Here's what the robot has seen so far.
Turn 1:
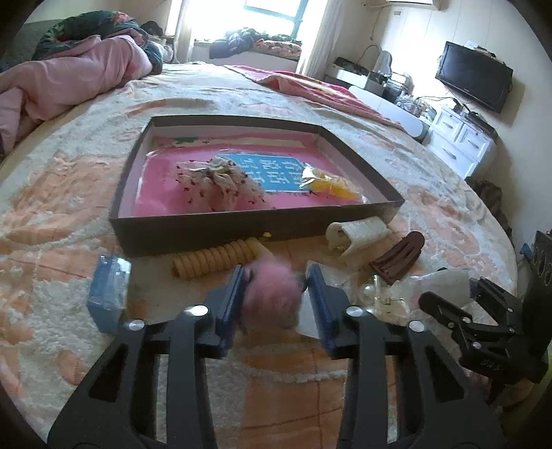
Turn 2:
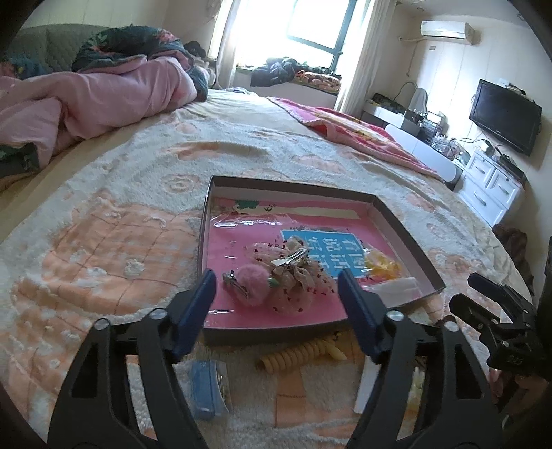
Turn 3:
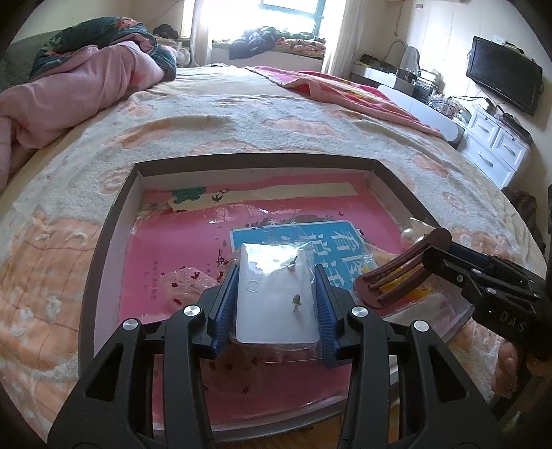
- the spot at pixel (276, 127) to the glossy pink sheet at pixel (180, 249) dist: 30.0 centimetres.
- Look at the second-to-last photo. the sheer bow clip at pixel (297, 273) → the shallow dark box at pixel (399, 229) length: 22.6 centimetres.
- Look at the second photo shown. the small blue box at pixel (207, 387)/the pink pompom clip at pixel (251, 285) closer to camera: The small blue box.
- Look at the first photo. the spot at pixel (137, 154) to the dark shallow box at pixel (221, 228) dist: 14.6 centimetres.
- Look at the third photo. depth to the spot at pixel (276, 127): 37.3 centimetres.
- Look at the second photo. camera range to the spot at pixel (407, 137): 181.2 centimetres.
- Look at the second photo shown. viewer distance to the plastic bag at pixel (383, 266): 24.9 centimetres.
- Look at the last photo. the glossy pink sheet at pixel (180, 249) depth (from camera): 16.0 centimetres.
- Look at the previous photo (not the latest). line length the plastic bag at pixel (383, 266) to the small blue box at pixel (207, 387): 24.2 centimetres.
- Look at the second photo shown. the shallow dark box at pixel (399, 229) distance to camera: 31.6 centimetres.
